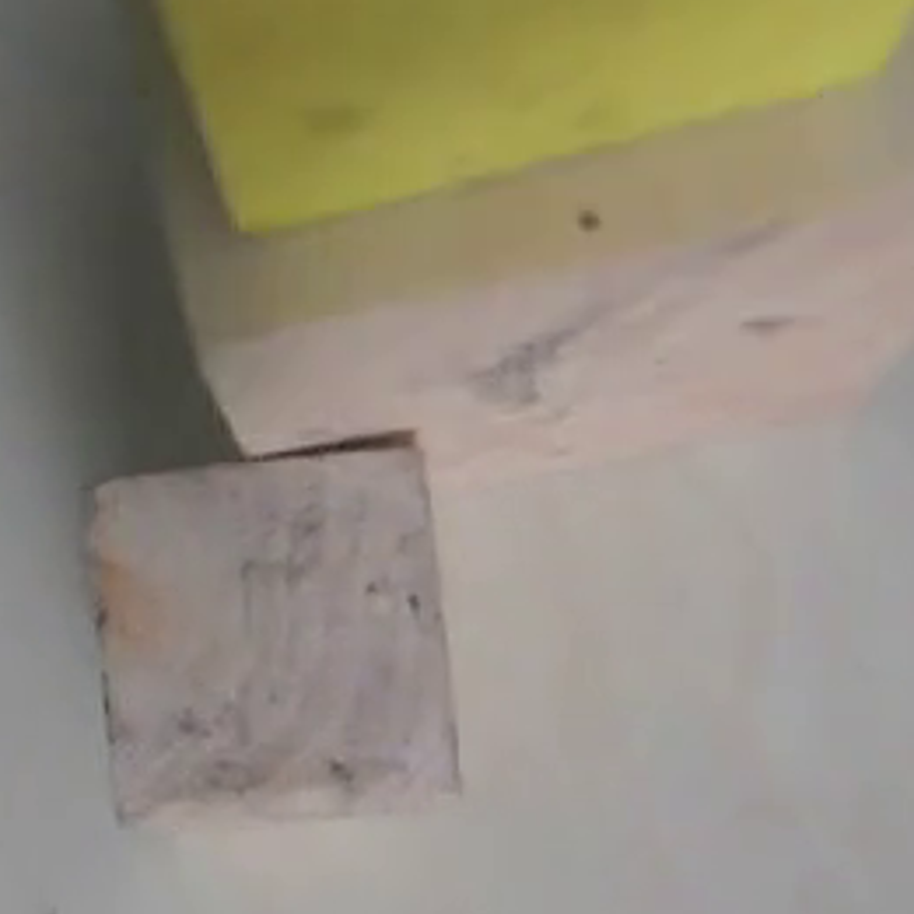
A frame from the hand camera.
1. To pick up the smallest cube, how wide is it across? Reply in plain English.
That'd be about 3.8 cm.
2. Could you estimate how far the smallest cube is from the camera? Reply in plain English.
Looks like 19.0 cm.
